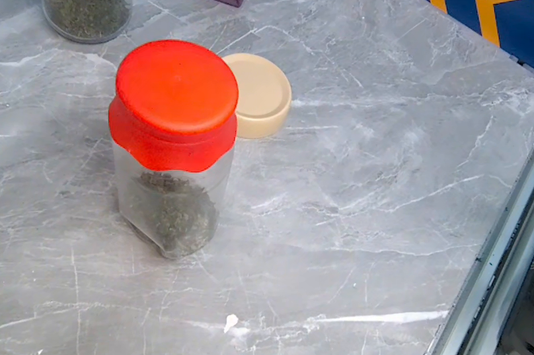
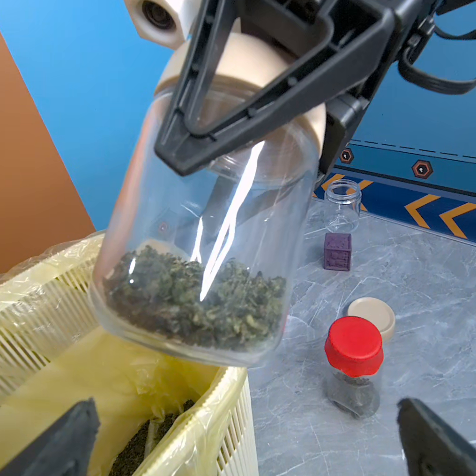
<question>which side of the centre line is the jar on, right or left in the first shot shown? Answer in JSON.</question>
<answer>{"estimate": "left"}</answer>
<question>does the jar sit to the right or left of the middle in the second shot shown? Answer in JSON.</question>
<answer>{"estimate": "right"}</answer>
